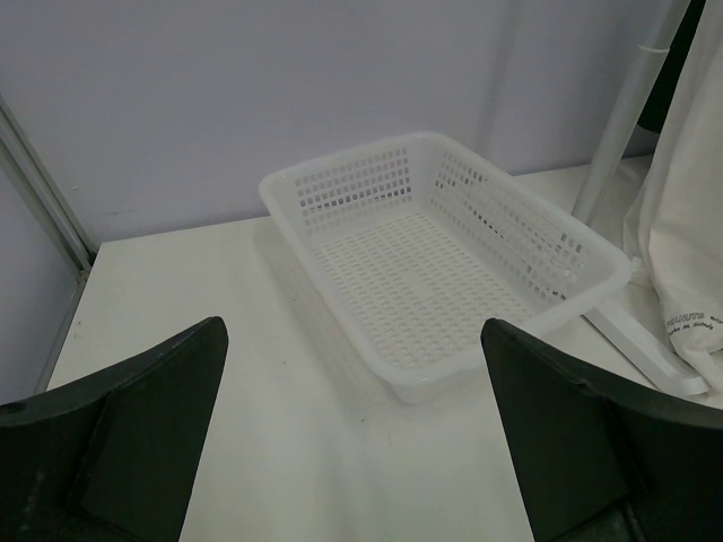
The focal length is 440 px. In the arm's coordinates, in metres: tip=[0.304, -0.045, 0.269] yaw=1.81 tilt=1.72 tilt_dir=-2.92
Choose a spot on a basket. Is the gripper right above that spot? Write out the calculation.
Basket: pixel (418, 239)
Going straight down, the gripper lands: below the image
Error right in the image ≈ 0.060 m
Error up in the image ≈ 0.374 m
Image right, in the arm's axes = (cos(yaw), sin(yaw)) = (cos(1.81), sin(1.81)) = (-0.237, 0.972)
Image up, in the arm's axes = (-sin(yaw), cos(yaw)) = (-0.972, -0.237)
Move = error right × image right + error up × image up = 0.060 × (-0.237, 0.972) + 0.374 × (-0.972, -0.237) = (-0.378, -0.030) m
Target = tip + move = (0.304, -0.045) + (-0.378, -0.030) = (-0.074, -0.075) m
Length of the move = √((-0.378)² + (-0.030)²) = 0.379 m
Lined up (within 0.02 m)? 0.379 ≥ 0.02, so no
